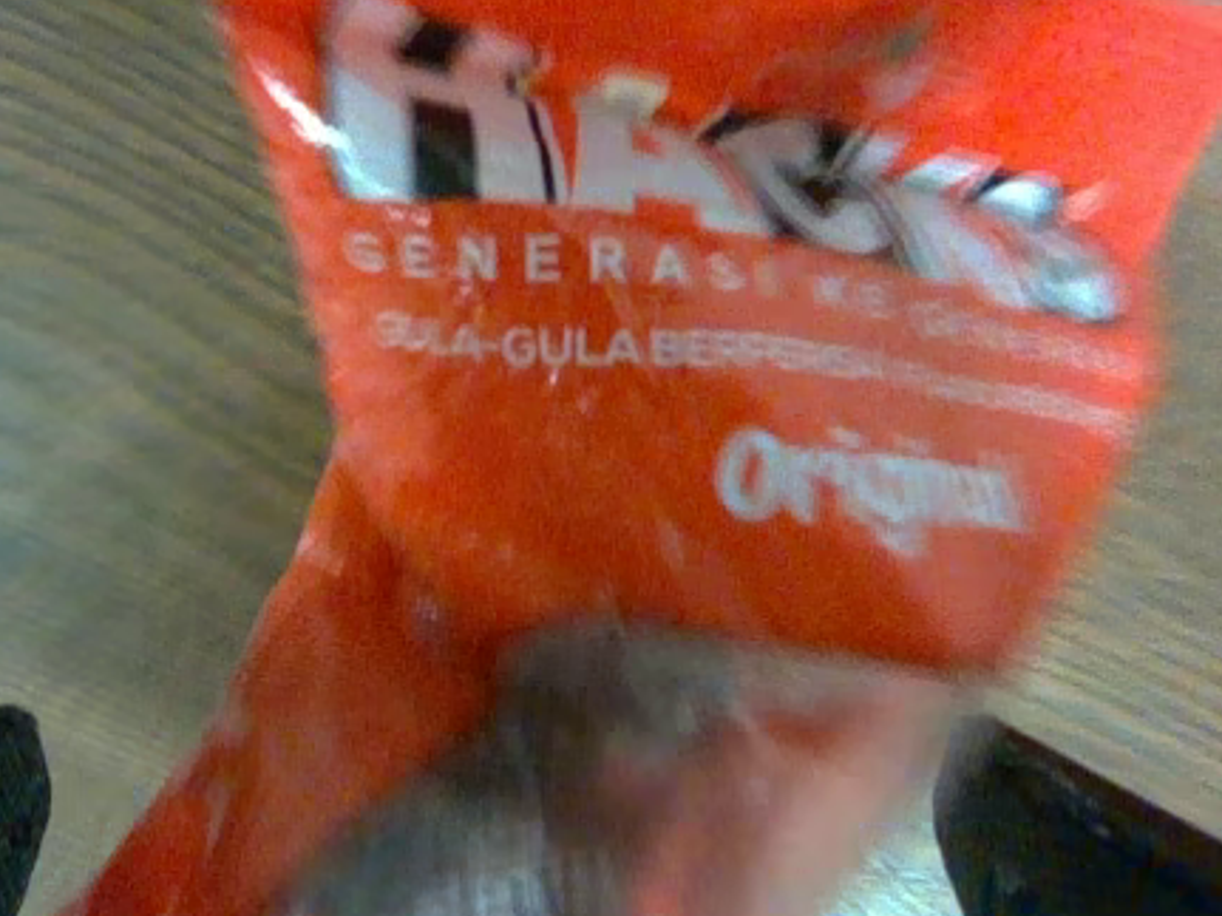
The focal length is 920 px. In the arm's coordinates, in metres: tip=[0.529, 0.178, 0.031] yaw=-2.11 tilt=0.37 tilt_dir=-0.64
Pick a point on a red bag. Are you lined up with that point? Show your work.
Red bag: at (732, 171)
Going straight down, the gripper lands at: (482, 705)
Error right in the picture ≈ 0.032 m
Error up in the picture ≈ 0.066 m
Picture right, in the arm's axes = (cos(yaw), sin(yaw)) = (cos(-2.11), sin(-2.11)) = (-0.513, -0.858)
Picture up, in the arm's axes = (-sin(yaw), cos(yaw)) = (0.858, -0.513)
Move = error right × picture right + error up × picture up = 0.032 × (-0.513, -0.858) + 0.066 × (0.858, -0.513) = (0.040, -0.061) m
Target = tip + move = (0.529, 0.178) + (0.040, -0.061) = (0.569, 0.117) m
Length of the move = √(0.040² + (-0.061)²) = 0.073 m
Lined up (within 0.02 m)? 0.073 ≥ 0.02, so no
